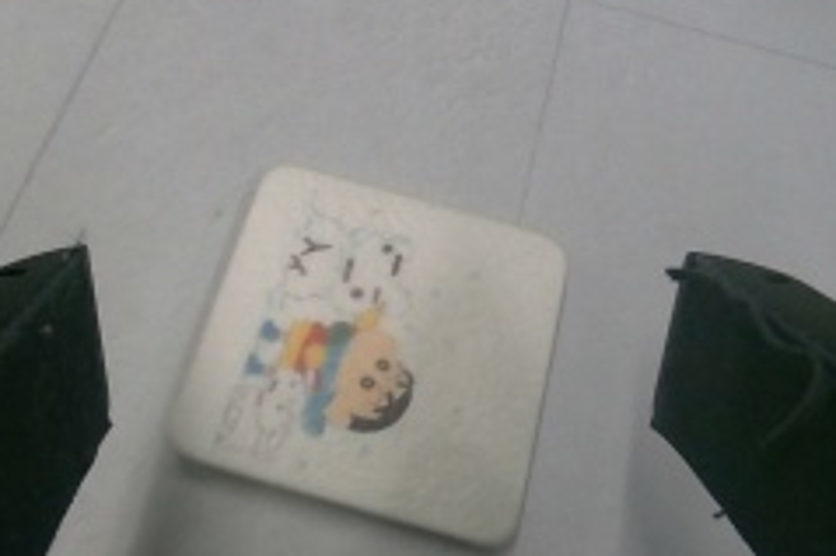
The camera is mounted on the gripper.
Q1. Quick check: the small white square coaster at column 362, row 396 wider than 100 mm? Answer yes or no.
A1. no

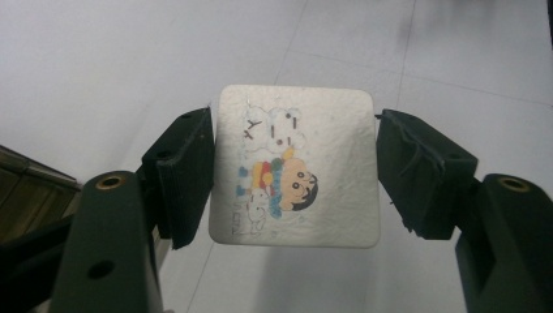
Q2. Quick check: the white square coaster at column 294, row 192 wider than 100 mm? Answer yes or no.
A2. no

